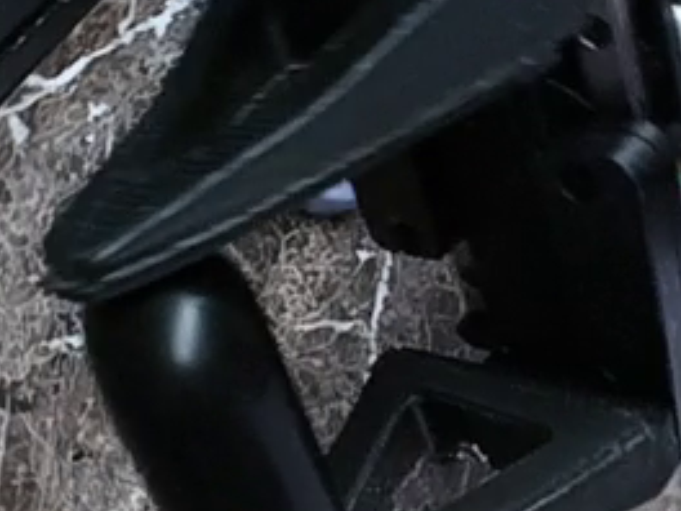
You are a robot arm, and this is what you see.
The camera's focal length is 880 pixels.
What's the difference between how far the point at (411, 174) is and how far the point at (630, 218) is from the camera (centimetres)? roughly 2.7 centimetres
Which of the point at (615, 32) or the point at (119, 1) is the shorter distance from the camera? the point at (615, 32)
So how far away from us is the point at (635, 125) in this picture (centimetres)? roughly 14.0 centimetres
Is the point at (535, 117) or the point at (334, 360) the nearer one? the point at (535, 117)
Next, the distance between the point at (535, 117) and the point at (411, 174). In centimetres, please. roughly 2.9 centimetres
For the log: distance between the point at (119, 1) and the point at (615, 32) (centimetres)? roughly 32.6 centimetres
